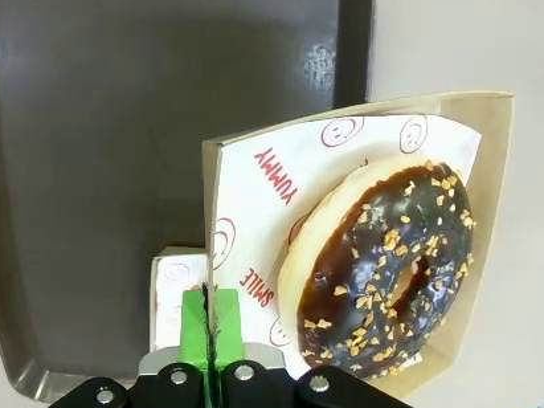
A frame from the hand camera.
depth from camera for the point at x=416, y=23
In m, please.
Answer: 0.323m.
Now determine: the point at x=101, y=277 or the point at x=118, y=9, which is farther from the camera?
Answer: The point at x=101, y=277.
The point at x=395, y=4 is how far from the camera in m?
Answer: 0.316m.
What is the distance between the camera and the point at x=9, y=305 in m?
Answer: 0.356m.
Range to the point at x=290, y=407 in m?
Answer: 0.097m.
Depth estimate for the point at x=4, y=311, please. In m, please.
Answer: 0.350m.
